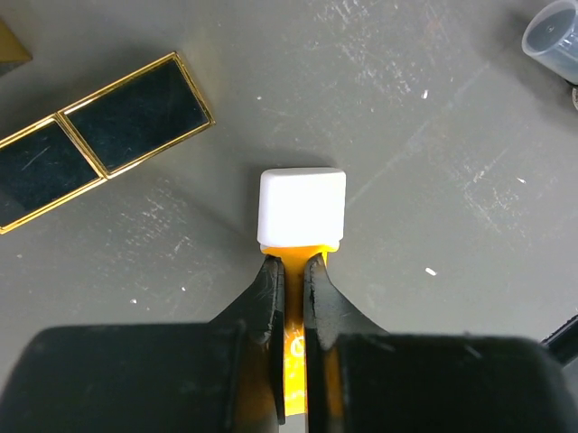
Please report the distance between the lens and the black-gold palette seen at x=104, y=135. (in cm) approx. 10.0cm
What's the range from the camera to the point at x=4, y=271, in cm? approx. 13.3cm
Quick one: depth of the point at x=127, y=167, in cm? approx. 10.6cm
The point at x=340, y=156 nearer to the lens than the point at x=308, y=314? Return a boolean. false
